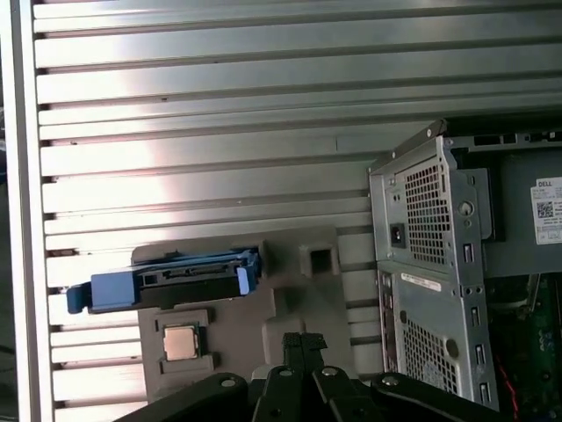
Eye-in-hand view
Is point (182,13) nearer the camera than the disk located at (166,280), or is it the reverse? disk located at (166,280)
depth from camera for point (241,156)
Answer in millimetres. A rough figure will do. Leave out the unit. 381
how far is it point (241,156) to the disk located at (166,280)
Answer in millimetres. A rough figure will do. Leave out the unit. 196
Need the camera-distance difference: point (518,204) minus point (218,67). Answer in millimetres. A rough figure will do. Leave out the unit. -163
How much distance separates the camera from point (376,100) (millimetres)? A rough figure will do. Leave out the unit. 387
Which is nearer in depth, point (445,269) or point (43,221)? point (445,269)
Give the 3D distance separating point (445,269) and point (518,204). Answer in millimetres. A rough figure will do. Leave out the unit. 62
